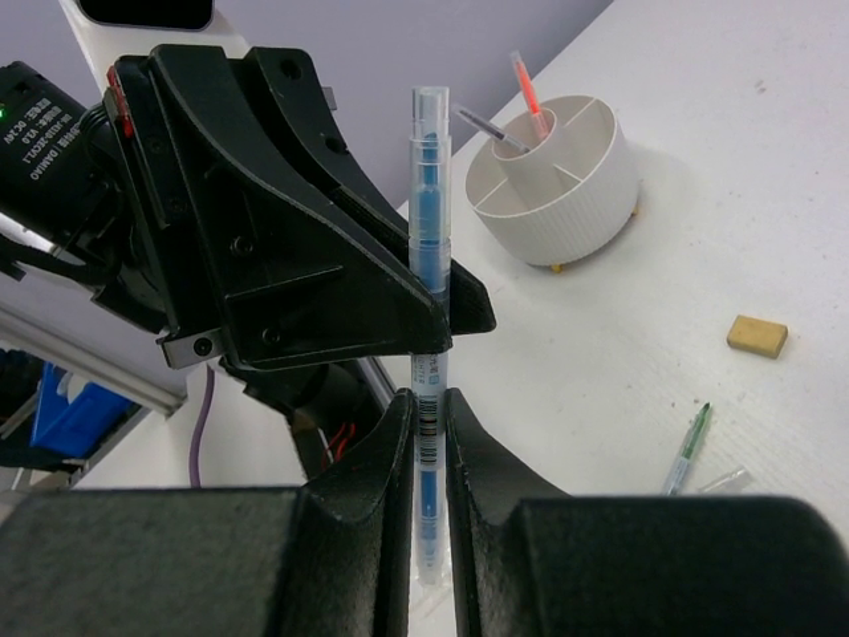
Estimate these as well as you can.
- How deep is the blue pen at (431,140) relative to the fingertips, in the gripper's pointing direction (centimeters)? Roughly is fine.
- ~2 cm
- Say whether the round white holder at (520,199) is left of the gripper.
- no
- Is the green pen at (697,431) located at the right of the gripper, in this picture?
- yes
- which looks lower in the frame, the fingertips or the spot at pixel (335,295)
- the fingertips
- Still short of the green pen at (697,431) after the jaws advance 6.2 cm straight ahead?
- yes
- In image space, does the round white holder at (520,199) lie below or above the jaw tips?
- above
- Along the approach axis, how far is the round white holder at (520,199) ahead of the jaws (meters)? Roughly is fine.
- ~0.32 m
